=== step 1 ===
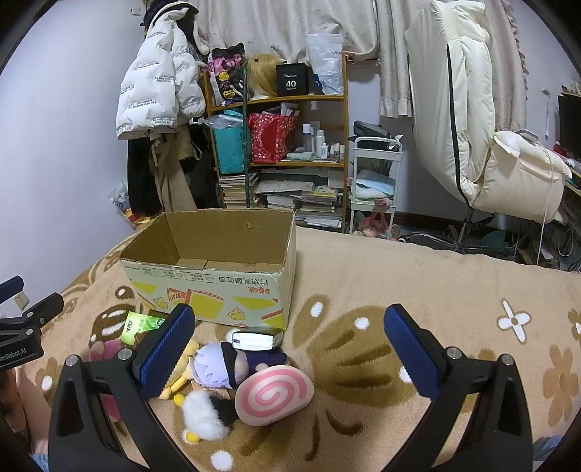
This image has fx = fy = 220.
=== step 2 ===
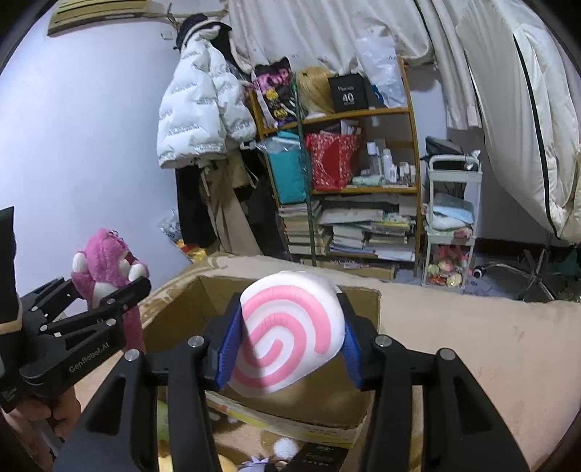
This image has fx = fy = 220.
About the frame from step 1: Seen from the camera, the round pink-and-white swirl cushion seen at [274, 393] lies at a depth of seven inches.
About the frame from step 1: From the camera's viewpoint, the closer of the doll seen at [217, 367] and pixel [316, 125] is the doll seen at [217, 367].
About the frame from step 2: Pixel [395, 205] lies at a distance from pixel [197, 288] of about thirty-six inches.
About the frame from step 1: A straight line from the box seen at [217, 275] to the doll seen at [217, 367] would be four inches long.
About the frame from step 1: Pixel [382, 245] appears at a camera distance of eighteen inches.
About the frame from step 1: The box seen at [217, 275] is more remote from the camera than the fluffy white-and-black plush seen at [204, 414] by three inches.
